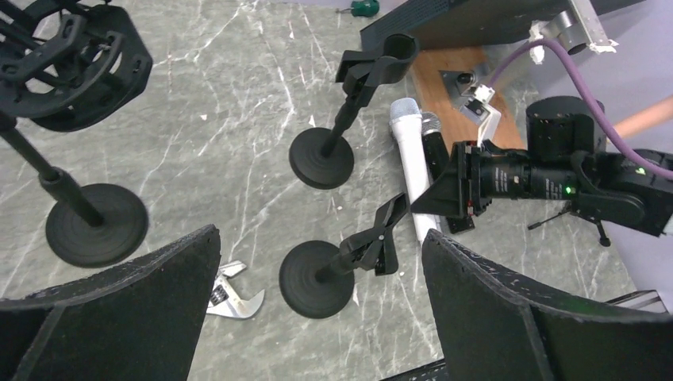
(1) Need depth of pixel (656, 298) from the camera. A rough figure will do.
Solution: 687 millimeters.
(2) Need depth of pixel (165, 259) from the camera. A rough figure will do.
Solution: 101 millimeters.
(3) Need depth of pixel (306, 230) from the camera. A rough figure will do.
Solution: 520 millimeters.
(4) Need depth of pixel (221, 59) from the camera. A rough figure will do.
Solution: 592 millimeters.
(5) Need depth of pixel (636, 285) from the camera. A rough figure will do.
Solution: 721 millimeters.
